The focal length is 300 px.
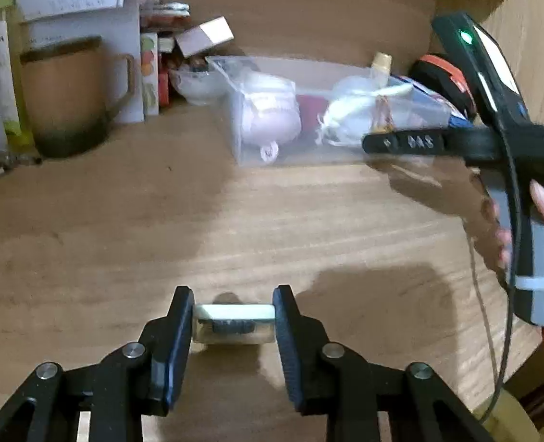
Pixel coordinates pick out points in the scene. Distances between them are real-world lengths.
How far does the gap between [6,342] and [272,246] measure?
172 millimetres

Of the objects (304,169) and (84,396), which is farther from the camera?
(304,169)

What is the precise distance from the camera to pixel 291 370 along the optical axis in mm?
81

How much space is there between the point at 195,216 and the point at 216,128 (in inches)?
6.23

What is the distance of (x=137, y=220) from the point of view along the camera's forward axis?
0.189 meters

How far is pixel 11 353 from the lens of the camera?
9.5 cm

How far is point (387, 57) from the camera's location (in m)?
0.444

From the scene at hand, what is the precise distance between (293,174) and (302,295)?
13.1cm

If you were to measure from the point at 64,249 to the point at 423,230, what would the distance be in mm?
271

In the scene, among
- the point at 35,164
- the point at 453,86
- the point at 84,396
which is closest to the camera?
the point at 84,396

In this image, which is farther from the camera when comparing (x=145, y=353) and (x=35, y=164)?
(x=35, y=164)

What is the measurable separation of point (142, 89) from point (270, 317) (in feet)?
1.030

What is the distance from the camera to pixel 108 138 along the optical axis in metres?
0.280

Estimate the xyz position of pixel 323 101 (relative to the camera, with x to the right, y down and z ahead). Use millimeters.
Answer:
(46, -101, 235)

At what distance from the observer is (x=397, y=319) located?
15.5 centimetres

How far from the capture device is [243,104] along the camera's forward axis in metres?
0.217

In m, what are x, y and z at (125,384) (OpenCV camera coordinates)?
(-0.035, 0.041, 0.058)

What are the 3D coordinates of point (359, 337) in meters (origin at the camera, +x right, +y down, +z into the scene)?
(0.048, 0.061, 0.144)

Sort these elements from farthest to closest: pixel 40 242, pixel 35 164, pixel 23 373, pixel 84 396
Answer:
pixel 35 164 → pixel 40 242 → pixel 23 373 → pixel 84 396

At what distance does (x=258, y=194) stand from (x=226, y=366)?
0.458ft

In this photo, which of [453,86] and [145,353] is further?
[453,86]

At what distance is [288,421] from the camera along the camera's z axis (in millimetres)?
105

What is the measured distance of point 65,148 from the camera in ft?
0.767
